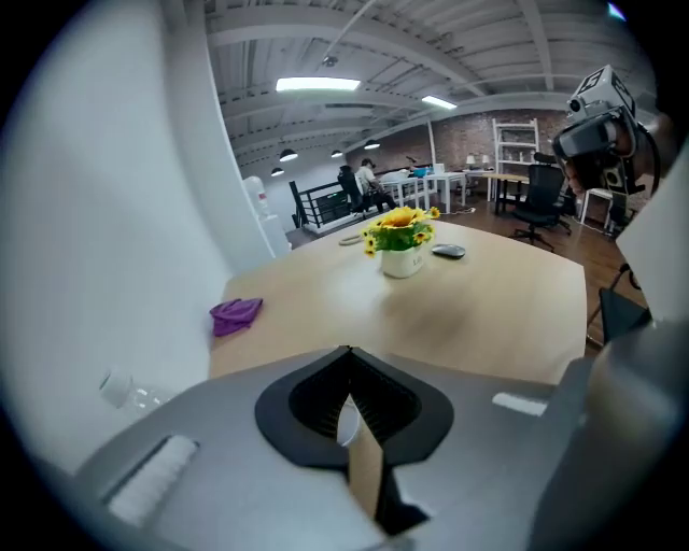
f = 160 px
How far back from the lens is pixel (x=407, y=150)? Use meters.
The z-distance from the camera to pixel (x=407, y=150) is 4.087 m.
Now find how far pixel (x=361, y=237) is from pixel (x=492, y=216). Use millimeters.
The direct distance between pixel (x=492, y=216) and pixel (x=361, y=237) works out to 3164 mm.
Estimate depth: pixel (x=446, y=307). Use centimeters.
Relative to the camera, pixel (x=446, y=307) sits at a depth of 31.0 cm.
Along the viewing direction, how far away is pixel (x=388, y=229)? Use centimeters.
The depth of pixel (x=388, y=229) is 36.2 cm.
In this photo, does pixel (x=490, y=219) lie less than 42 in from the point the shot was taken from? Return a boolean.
false
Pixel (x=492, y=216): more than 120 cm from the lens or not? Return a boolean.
true
